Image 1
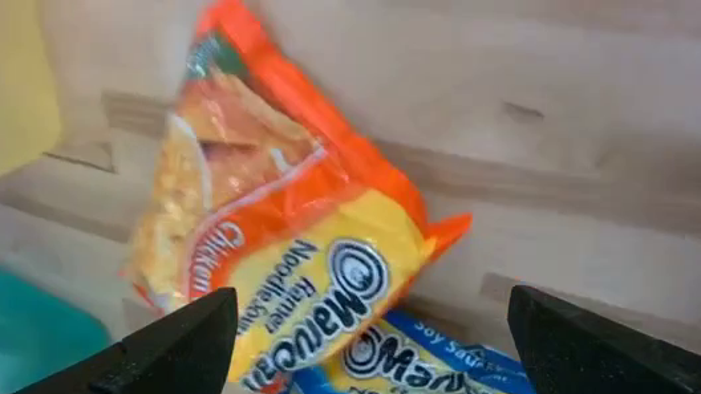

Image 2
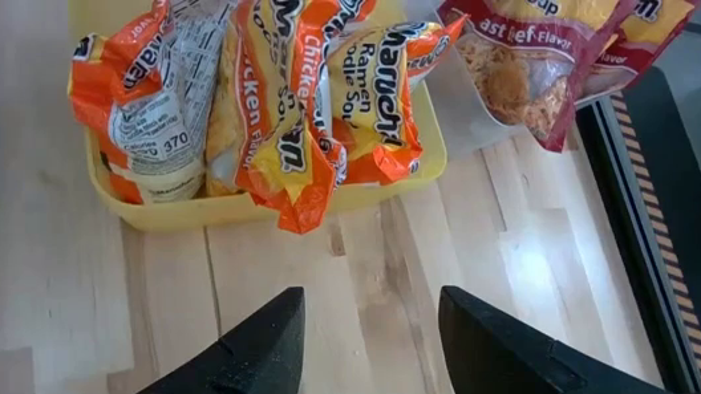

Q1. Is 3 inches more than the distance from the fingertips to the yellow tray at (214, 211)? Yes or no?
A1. No.

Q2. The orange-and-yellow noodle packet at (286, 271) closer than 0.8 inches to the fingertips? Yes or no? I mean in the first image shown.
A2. No.

